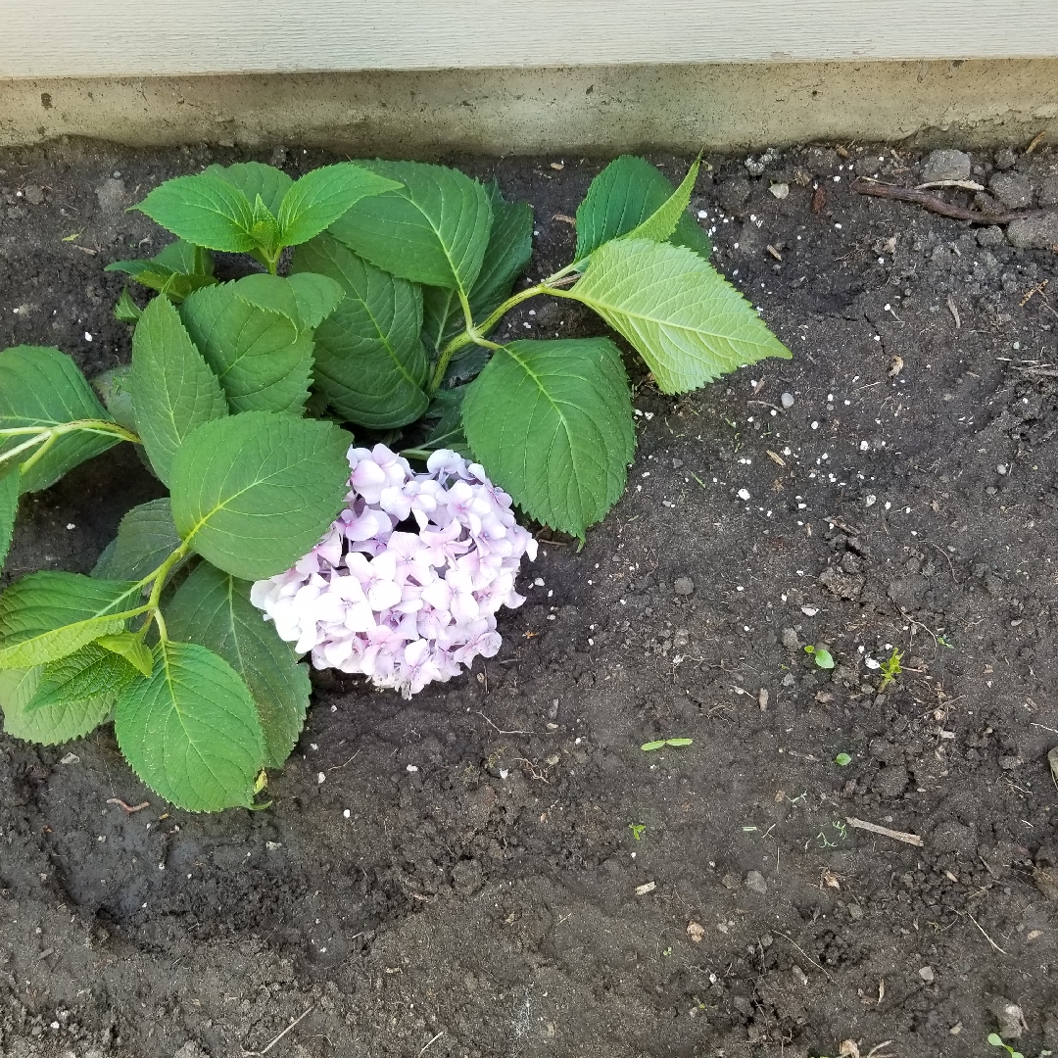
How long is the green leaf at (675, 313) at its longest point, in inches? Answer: 4.9 in
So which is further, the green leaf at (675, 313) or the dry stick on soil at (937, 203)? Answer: the dry stick on soil
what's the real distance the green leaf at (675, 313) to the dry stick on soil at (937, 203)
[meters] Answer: 0.266 m
